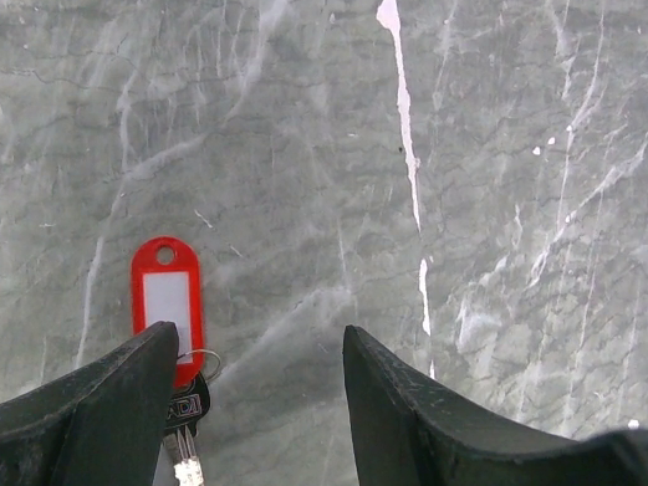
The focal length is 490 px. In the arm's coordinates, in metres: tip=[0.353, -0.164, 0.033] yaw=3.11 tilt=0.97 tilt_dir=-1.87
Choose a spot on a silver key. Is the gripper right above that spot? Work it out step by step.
Silver key: at (178, 443)
Spot straight below the gripper: (258, 334)
Error right in the picture ≈ -0.028 m
Error up in the picture ≈ -0.036 m
Picture right, in the arm's axes = (cos(yaw), sin(yaw)) = (cos(3.11), sin(3.11)) = (-1.000, 0.032)
Picture up, in the arm's axes = (-sin(yaw), cos(yaw)) = (-0.032, -1.000)
Move = error right × picture right + error up × picture up = -0.028 × (-1.000, 0.032) + (-0.036) × (-0.032, -1.000) = (0.029, 0.035) m
Goal = tip + move = (0.353, -0.164) + (0.029, 0.035) = (0.382, -0.129) m
Length of the move = √(0.029² + 0.035²) = 0.045 m
Lined up (within 0.02 m)? 0.045 ≥ 0.02, so no
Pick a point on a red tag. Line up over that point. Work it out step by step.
Red tag: at (164, 267)
Spot straight below the gripper: (258, 334)
Error right in the picture ≈ -0.034 m
Error up in the picture ≈ 0.022 m
Picture right, in the arm's axes = (cos(yaw), sin(yaw)) = (cos(3.11), sin(3.11)) = (-1.000, 0.032)
Picture up, in the arm's axes = (-sin(yaw), cos(yaw)) = (-0.032, -1.000)
Move = error right × picture right + error up × picture up = -0.034 × (-1.000, 0.032) + 0.022 × (-0.032, -1.000) = (0.033, -0.023) m
Goal = tip + move = (0.353, -0.164) + (0.033, -0.023) = (0.386, -0.187) m
Length of the move = √(0.033² + (-0.023)²) = 0.040 m
Already lined up (within 0.02 m)? 0.040 ≥ 0.02, so no
